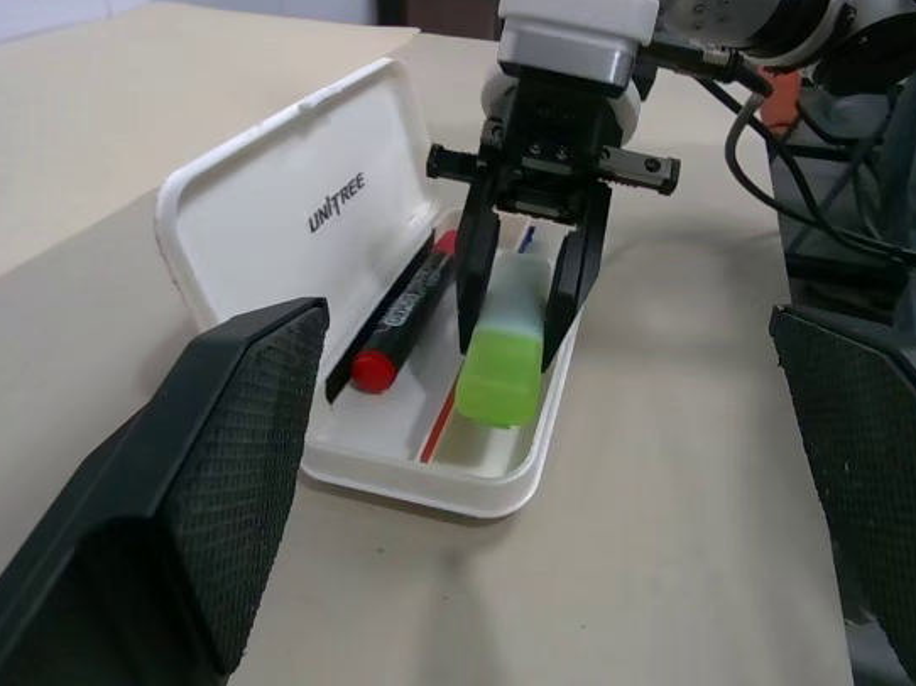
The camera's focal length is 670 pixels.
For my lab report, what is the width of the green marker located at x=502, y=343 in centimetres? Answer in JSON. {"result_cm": 2.5}
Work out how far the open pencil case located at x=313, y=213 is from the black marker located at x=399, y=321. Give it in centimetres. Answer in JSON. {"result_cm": 5.1}
